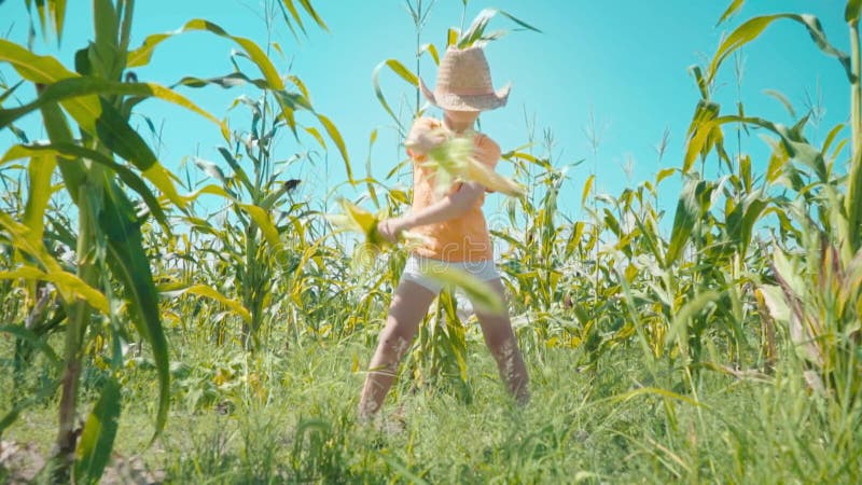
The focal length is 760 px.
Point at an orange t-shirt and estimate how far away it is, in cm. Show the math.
Pixel: (462, 226)
Edge pixels: (440, 121), (459, 261)
Span in the image = sqrt((459 - 440)**2 + (261 - 121)**2) = 141 px
Real span ~ 37.2 cm
Distance = focal length * real span / span in the image = 760 * 37.2 / 141 = 200.5 cm
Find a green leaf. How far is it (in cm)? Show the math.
Pixel: (137, 283)
Edge pixels: (109, 180), (163, 428)
Span in the image = sqrt((163 - 109)**2 + (428 - 180)**2) = 254 px
Real span ~ 41.8 cm
Distance = focal length * real span / span in the image = 760 * 41.8 / 254 = 125.1 cm
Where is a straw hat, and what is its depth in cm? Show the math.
Pixel: (464, 83)
Edge pixels: (420, 78), (508, 93)
Span in the image = sqrt((508 - 420)**2 + (93 - 78)**2) = 89 px
Real span ~ 23.0 cm
Distance = focal length * real span / span in the image = 760 * 23.0 / 89 = 196.4 cm
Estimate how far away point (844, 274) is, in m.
1.54
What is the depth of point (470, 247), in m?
2.01
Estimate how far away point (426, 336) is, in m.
2.19
